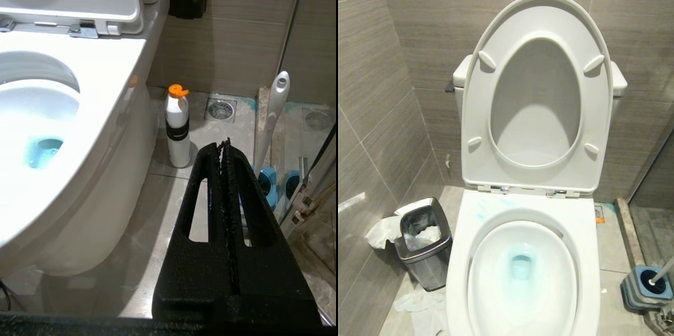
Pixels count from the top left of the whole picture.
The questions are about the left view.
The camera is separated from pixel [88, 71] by 52.0 centimetres.
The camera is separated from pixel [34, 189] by 39.8 centimetres.
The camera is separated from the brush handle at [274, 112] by 46.3 centimetres.
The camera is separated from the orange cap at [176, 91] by 68.1 centimetres.
